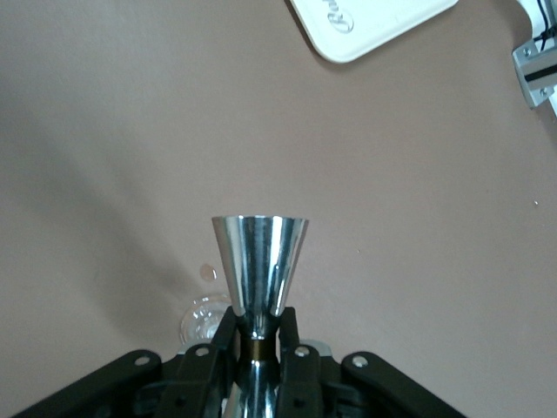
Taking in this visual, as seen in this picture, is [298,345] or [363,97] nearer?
[298,345]

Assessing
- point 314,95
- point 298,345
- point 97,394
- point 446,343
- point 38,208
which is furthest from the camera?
point 446,343

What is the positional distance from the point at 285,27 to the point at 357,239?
240 millimetres

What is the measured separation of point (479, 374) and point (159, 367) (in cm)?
47.6

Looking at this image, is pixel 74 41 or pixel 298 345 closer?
pixel 298 345

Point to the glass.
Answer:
(204, 320)

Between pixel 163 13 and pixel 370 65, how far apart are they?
0.730ft

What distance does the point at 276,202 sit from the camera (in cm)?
35.4

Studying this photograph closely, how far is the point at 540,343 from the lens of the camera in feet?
1.549

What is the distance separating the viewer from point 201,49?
327 millimetres

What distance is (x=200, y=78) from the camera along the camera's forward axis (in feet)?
1.074

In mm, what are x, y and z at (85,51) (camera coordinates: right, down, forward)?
(-175, -144, 299)

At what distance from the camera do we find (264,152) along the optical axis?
0.348 meters

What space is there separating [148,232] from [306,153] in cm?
17.9

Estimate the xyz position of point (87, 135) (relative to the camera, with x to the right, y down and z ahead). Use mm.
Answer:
(-175, -70, 302)

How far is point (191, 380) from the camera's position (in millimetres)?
96

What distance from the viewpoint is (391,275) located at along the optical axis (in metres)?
0.397

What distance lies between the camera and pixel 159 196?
321mm
